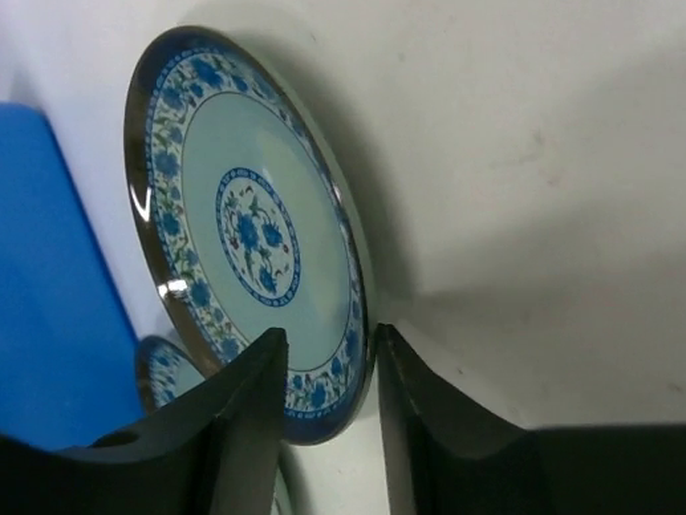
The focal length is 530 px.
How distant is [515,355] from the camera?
0.137 meters

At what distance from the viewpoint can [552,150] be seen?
0.114m

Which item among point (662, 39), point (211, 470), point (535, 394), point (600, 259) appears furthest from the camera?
point (535, 394)

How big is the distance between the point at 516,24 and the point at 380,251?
0.074 meters

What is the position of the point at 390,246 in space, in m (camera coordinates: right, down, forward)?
(0.014, -0.003, 0.158)

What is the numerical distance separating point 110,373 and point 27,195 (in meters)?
0.122

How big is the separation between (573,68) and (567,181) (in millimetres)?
23

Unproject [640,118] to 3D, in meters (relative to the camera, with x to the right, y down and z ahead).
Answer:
(0.057, -0.027, 0.099)

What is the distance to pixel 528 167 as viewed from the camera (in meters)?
0.119

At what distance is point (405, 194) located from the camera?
148 millimetres

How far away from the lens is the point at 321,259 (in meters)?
0.171

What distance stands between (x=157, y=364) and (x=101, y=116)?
142 mm

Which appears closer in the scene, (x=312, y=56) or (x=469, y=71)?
(x=469, y=71)

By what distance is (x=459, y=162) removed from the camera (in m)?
0.132

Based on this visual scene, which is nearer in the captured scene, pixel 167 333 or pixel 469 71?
pixel 469 71

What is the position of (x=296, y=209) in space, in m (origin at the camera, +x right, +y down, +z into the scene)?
(-0.015, -0.016, 0.172)

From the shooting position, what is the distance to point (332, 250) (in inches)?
6.52

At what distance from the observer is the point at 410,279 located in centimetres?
15.6

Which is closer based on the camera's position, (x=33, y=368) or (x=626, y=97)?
(x=626, y=97)

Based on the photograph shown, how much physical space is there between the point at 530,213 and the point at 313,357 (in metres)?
0.095

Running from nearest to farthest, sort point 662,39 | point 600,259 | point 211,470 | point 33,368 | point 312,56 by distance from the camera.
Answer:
point 211,470 < point 662,39 < point 600,259 < point 312,56 < point 33,368

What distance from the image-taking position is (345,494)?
0.735ft
